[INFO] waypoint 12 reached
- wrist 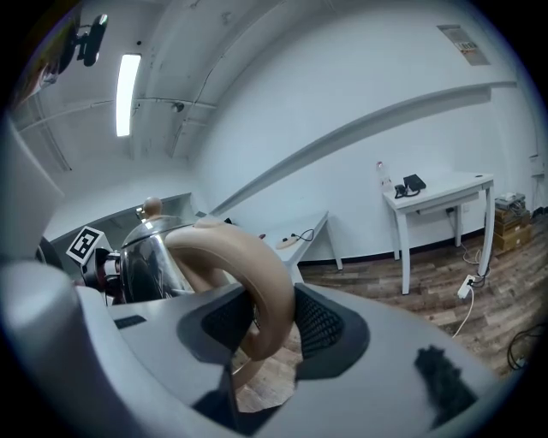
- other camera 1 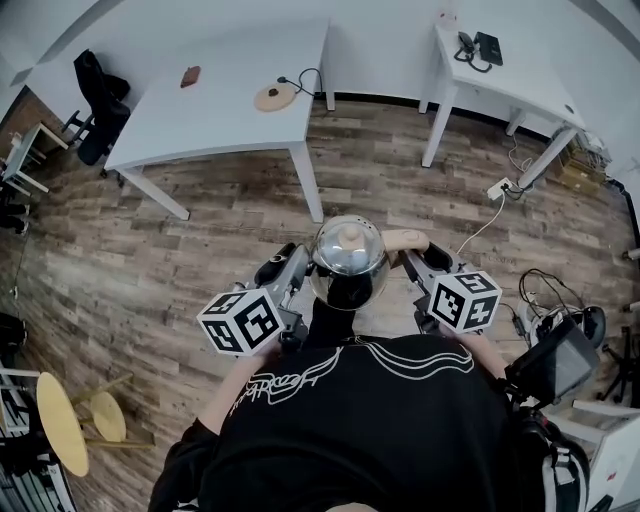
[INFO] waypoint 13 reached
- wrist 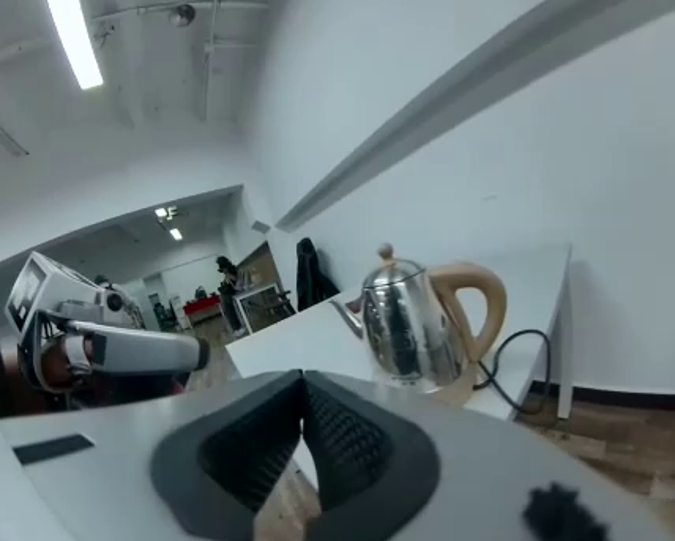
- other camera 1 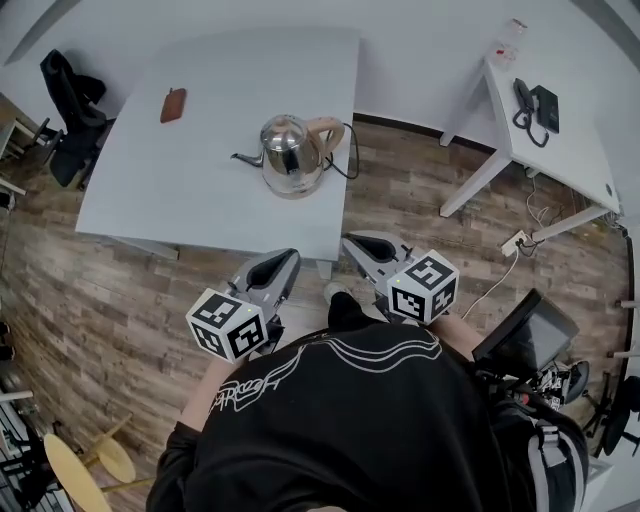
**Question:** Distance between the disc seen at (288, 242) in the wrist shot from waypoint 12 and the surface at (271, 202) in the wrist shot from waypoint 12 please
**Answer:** 1.10 m

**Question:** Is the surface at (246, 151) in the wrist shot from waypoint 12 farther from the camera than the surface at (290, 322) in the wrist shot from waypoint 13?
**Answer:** yep

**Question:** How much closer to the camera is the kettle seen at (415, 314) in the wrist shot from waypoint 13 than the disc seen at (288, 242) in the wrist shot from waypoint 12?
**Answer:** 0.49 m

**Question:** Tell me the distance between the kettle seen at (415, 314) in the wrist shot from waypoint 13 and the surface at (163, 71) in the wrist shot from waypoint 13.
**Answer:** 2.87 m

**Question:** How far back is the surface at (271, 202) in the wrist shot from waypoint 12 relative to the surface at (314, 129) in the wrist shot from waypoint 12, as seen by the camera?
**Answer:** 0.73 m

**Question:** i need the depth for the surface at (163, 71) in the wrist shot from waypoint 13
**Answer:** 1.47 m

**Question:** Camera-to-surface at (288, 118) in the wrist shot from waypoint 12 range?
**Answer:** 1.18 m

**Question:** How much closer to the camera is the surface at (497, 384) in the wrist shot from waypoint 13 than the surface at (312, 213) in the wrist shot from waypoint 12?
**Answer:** 1.23 m

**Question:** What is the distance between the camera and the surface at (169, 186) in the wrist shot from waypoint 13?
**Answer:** 2.02 m

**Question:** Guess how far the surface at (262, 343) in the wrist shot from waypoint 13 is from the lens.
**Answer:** 0.85 m

